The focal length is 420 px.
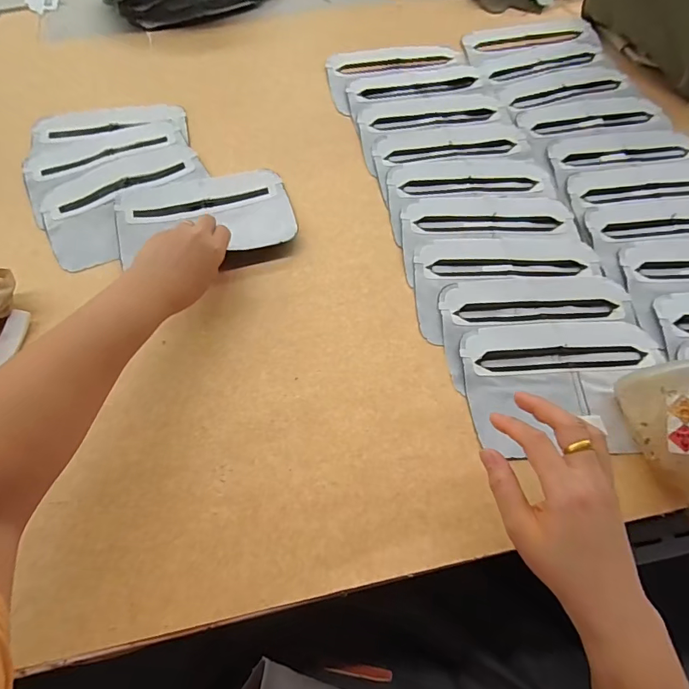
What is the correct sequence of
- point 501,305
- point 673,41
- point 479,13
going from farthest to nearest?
point 479,13 > point 673,41 > point 501,305

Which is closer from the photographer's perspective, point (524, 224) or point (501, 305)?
point (501, 305)

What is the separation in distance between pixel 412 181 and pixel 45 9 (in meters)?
0.62

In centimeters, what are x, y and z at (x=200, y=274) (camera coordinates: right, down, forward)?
(-13.1, -6.2, 37.2)

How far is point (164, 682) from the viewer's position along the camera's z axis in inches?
14.81

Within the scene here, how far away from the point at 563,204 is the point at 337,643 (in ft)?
1.75

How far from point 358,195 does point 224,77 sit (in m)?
0.28

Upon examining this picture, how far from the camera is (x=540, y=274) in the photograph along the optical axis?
0.47 m

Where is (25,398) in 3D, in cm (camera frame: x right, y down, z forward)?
(-19.6, 3.3, 24.3)

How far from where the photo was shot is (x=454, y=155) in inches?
21.16

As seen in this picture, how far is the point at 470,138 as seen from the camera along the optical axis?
21.71 inches

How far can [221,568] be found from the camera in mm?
319

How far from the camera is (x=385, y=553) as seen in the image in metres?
0.33

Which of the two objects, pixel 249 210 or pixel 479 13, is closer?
pixel 249 210

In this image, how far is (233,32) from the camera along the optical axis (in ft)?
2.07

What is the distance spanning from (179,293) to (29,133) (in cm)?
38.0

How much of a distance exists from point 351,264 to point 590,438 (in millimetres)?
281

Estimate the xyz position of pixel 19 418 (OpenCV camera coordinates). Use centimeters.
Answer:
(-19.7, 4.5, 24.0)

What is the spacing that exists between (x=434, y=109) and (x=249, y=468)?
0.50m

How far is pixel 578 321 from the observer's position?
0.44 meters

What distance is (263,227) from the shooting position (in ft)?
1.54

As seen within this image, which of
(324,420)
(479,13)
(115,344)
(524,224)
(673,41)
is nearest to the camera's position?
(115,344)

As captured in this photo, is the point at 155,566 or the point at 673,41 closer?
the point at 155,566
